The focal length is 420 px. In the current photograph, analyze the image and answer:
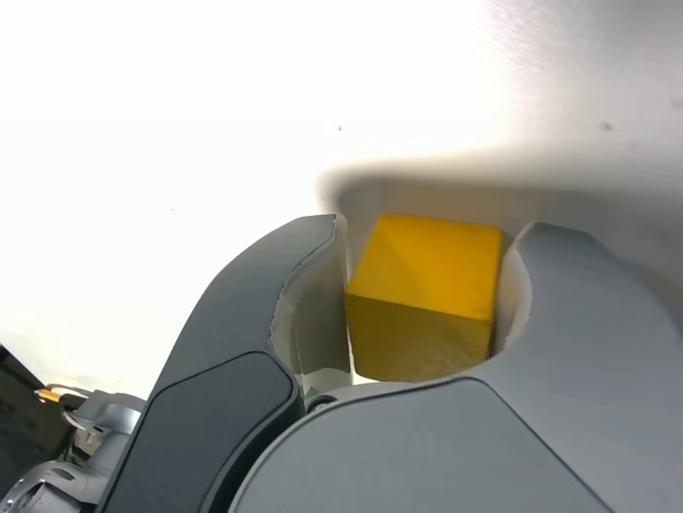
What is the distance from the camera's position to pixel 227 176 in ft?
0.524

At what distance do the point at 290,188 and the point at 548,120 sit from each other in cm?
8.5

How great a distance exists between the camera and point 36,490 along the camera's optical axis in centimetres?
32.0

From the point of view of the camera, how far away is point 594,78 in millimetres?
97

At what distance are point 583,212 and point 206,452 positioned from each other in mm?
114

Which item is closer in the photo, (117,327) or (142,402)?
(117,327)

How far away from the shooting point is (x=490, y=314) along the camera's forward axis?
0.331 feet

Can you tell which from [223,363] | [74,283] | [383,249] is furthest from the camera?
[74,283]

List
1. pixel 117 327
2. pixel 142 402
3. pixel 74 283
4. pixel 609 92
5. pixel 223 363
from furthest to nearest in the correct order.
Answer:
pixel 142 402 → pixel 117 327 → pixel 74 283 → pixel 609 92 → pixel 223 363

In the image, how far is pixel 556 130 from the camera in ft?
0.351

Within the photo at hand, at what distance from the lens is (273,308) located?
0.083 m

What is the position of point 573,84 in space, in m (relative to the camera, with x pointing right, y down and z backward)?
(0.056, -0.041, -0.099)

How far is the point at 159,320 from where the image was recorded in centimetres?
25.8

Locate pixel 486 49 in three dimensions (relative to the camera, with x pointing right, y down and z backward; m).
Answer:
(0.036, -0.050, -0.101)

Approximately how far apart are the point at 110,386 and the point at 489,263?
15.11 inches

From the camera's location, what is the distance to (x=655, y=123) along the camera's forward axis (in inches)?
3.86

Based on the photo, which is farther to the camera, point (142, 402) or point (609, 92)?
point (142, 402)

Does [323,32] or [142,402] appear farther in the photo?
[142,402]

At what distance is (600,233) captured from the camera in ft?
0.395

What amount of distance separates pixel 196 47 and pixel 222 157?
0.038m

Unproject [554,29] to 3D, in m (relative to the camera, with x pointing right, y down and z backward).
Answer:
(0.049, -0.051, -0.093)

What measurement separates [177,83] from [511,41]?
10.4 centimetres

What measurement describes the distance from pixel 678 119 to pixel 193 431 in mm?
122
